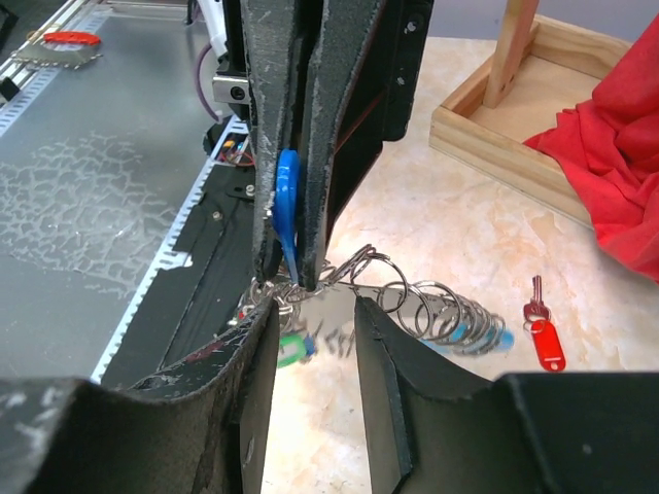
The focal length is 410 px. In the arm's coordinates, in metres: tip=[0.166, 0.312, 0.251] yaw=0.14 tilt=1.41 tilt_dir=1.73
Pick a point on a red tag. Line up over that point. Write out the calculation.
Red tag: pixel (541, 333)
Going straight down, the gripper lands at: (319, 305)
Gap right in the picture ≈ 0.182 m
Gap up in the picture ≈ 0.064 m (as if seen from straight overhead; perspective puts the point's pixel below the landing spot)
Picture right, in the arm's axes = (cos(yaw), sin(yaw)) = (cos(0.14), sin(0.14)) = (0.990, 0.140)
Picture up, in the arm's axes = (-sin(yaw), cos(yaw)) = (-0.140, 0.990)
Move = gap right · picture right + gap up · picture up = 0.182 · (0.990, 0.140) + 0.064 · (-0.140, 0.990) = (0.171, 0.089) m
Goal = tip + move = (0.166, 0.312) + (0.171, 0.089) = (0.337, 0.401) m
Length of the move = √(0.171² + 0.089²) = 0.193 m
Lined up before moving (within 0.02 m)? 0.193 ≥ 0.02, so no
